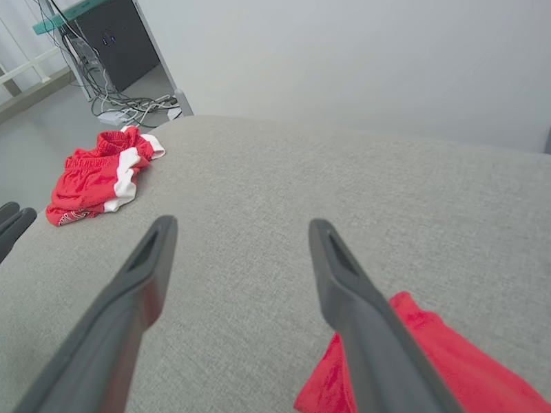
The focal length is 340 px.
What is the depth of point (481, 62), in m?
0.501
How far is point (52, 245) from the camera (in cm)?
42.3
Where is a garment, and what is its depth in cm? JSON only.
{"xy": [94, 189], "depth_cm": 42.4}
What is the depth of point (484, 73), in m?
0.507
